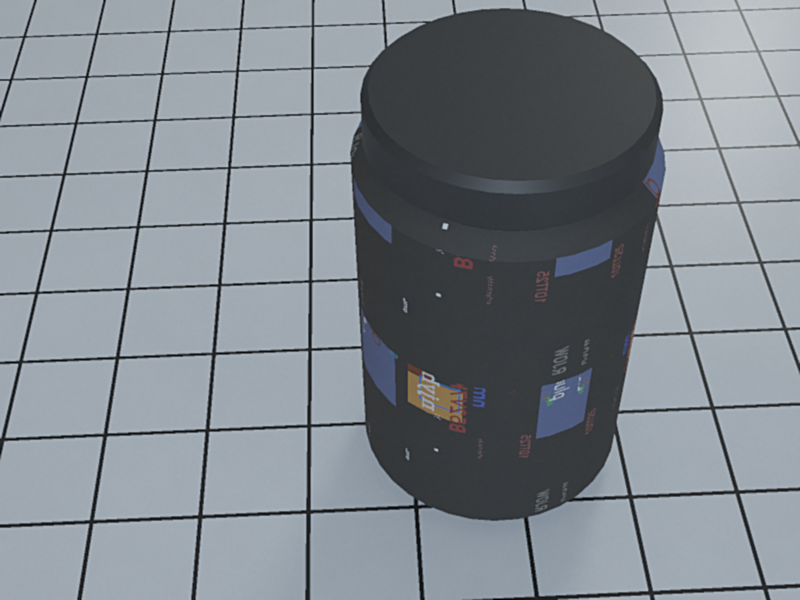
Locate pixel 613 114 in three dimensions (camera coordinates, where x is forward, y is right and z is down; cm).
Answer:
(27.6, 5.0, -4.3)

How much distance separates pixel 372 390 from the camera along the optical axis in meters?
0.341

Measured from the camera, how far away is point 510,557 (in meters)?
0.347

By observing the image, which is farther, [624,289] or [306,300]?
[306,300]

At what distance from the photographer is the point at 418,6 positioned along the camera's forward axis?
55.0 cm

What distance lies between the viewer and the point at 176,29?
53.9cm

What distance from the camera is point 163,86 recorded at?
50.9cm

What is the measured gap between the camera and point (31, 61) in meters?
0.523

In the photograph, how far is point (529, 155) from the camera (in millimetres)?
266

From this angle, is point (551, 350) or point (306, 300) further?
point (306, 300)

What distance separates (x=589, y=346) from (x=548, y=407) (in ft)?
0.072

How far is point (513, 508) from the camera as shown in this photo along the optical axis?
344 mm

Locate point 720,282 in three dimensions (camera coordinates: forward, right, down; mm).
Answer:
(423, 115, -6)

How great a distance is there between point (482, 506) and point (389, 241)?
99 mm

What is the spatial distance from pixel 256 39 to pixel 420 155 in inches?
11.35

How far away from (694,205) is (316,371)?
163mm

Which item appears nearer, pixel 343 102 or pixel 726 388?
pixel 726 388
